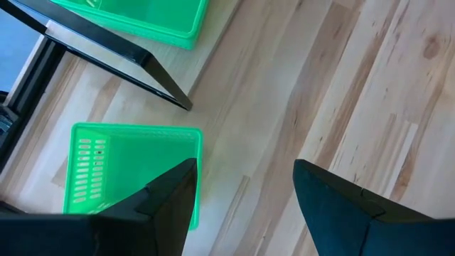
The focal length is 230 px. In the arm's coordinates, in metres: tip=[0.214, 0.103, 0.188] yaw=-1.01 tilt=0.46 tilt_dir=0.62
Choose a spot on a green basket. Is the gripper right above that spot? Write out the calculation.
Green basket: at (122, 153)
Where the gripper would land: (242, 161)
Gap right in the picture ≈ -0.163 m
Gap up in the picture ≈ 0.010 m
Picture right, in the arm's axes = (cos(yaw), sin(yaw)) = (cos(-1.01), sin(-1.01)) = (0.532, -0.847)
Picture up, in the arm's axes = (-sin(yaw), cos(yaw)) = (0.847, 0.532)
Move = gap right * picture right + gap up * picture up = -0.163 * (0.532, -0.847) + 0.010 * (0.847, 0.532) = (-0.078, 0.143) m
Target = tip + move = (0.214, 0.103) + (-0.078, 0.143) = (0.136, 0.246) m
Distance to move = sqrt((-0.078)^2 + 0.143^2) = 0.163 m
Lined up (within 0.02 m)? 0.163 >= 0.02, so no
